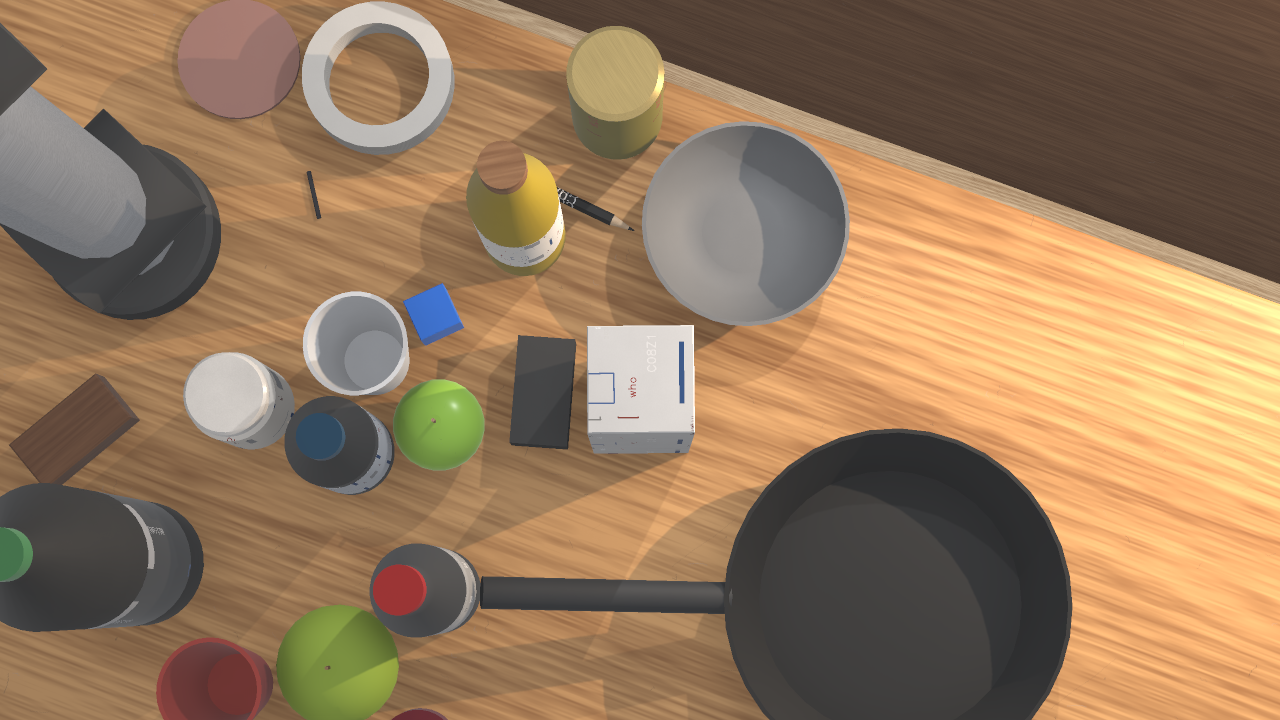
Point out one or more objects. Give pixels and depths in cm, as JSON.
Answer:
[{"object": "pan", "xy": [872, 587], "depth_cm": 135.9}, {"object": "coaster", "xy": [239, 59], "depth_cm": 140.6}]

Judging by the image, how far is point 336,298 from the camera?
1289mm

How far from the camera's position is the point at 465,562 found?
1318 millimetres

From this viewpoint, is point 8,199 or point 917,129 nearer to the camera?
point 8,199

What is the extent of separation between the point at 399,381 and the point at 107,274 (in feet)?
0.703

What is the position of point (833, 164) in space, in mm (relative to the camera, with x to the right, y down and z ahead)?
(142, -143, 1401)

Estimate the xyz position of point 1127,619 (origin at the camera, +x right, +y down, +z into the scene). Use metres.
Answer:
(0.346, 0.184, 1.360)

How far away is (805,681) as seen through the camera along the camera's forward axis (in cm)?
135.1

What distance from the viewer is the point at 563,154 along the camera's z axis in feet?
4.598

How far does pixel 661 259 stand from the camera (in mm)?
1365

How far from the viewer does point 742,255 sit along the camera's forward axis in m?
1.388

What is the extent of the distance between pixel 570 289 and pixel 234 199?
0.835 feet

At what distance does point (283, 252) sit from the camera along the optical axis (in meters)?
1.393

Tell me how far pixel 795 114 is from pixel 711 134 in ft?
3.218

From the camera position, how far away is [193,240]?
1358 millimetres

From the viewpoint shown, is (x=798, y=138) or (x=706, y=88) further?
(x=706, y=88)

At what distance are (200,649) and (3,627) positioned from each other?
0.563ft

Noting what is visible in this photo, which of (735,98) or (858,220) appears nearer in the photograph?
(858,220)
